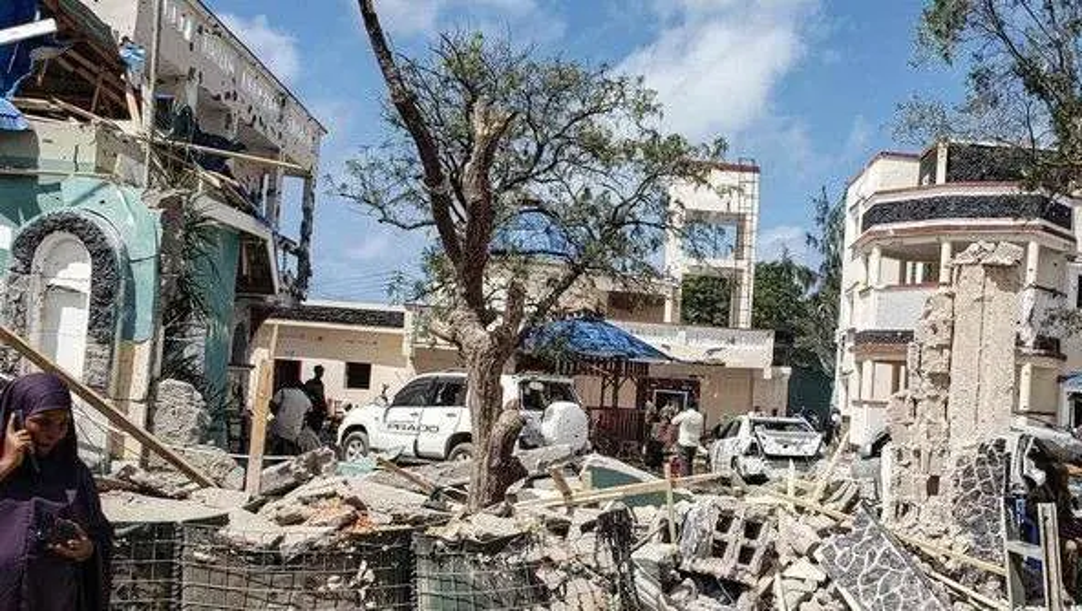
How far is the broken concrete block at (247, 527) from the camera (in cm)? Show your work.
Edge pixels: (225, 524), (280, 542)
True span: about 29.3 cm
Apparent span = sqrt((280 - 225)^2 + (542 - 524)^2) = 58 px
Focal length: about 1230 px
Depth = focal length * true span / apparent span = 1230 * 29.3 / 58 = 621.4 cm
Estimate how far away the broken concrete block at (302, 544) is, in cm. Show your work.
Edge pixels: (278, 551), (334, 528)
True span: about 30.8 cm
Apparent span = sqrt((334 - 278)^2 + (551 - 528)^2) = 61 px
Depth = focal length * true span / apparent span = 1230 * 30.8 / 61 = 621.0 cm
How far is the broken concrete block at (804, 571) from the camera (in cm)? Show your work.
Edge pixels: (783, 569), (826, 578)
True span: about 35.9 cm
Apparent span = sqrt((826 - 783)^2 + (578 - 569)^2) = 44 px
Depth = focal length * true span / apparent span = 1230 * 35.9 / 44 = 1003.6 cm
